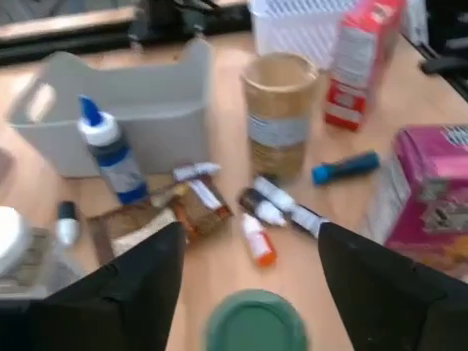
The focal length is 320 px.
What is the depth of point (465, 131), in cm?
17.7
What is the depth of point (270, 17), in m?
0.379
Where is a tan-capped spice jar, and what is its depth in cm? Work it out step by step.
Location: (280, 75)
Edge pixels: (264, 174), (284, 53)
Span in the image = sqrt((284 - 264)^2 + (174 - 53)^2) = 123 px
Physical span: about 10.9 cm
Depth = focal length * physical span / span in the image = 320 * 10.9 / 123 = 28.4 cm
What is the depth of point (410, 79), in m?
0.412
